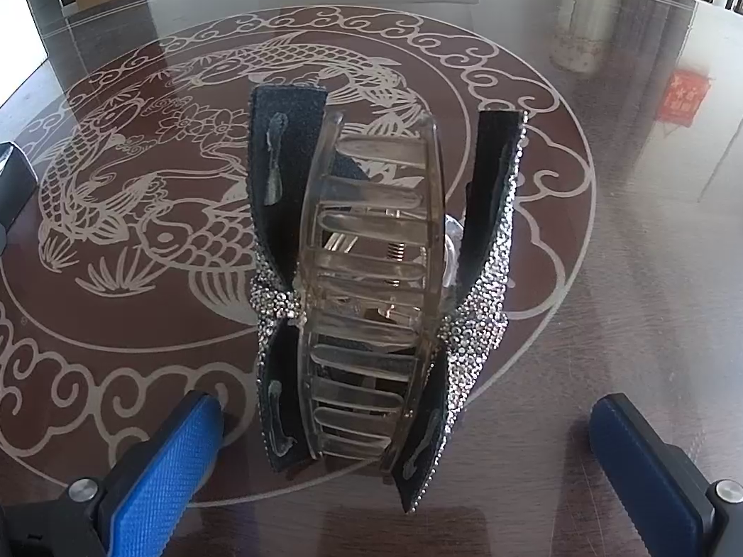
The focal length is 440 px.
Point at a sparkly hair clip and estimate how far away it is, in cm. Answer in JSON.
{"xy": [377, 300], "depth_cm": 8.2}
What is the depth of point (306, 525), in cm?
9.7
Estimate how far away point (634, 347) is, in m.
0.12
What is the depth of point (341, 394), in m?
0.09
